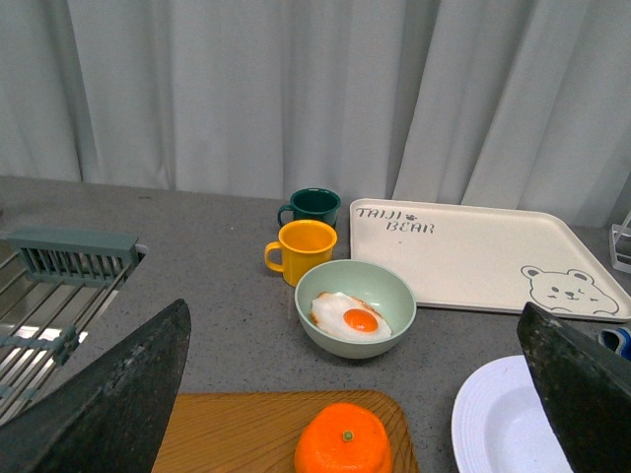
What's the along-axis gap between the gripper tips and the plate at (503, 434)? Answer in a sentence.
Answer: Depth-wise, along the approach, the plate at (503, 434) lies in front of the fingers by 14.7 cm.
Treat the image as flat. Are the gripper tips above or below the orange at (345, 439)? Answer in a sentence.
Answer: In the image, the gripper tips are above the orange at (345, 439).
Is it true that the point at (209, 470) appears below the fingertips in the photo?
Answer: Yep.
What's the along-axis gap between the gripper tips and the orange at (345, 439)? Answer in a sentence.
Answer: Depth-wise, along the approach, the orange at (345, 439) lies in front of the fingers by 9.7 cm.
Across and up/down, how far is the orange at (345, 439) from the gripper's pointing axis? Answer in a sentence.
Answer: To line the gripper up with the orange at (345, 439) in its own frame, it should move 1.2 cm right and 20.1 cm down.
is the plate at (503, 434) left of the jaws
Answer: Nope.
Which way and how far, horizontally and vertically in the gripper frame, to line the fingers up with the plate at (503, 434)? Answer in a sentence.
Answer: To center the plate at (503, 434) on the tool axis, the gripper moves 16.7 cm right and 27.2 cm down.
